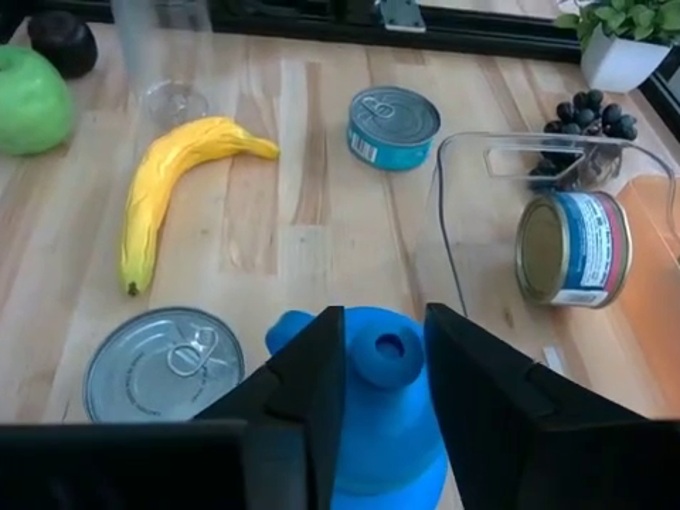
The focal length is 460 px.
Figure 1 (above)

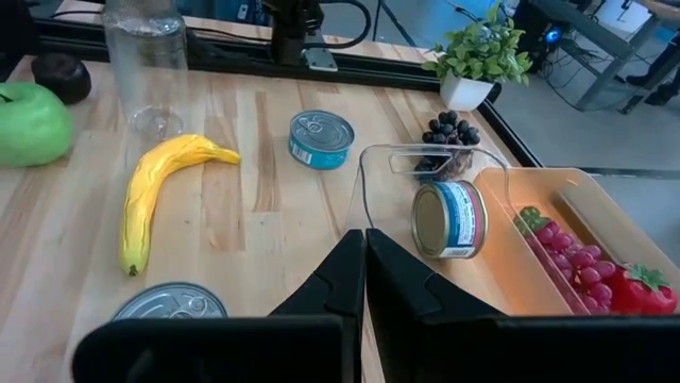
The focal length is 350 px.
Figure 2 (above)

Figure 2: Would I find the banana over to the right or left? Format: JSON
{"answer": "left"}

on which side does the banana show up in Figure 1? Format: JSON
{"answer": "left"}

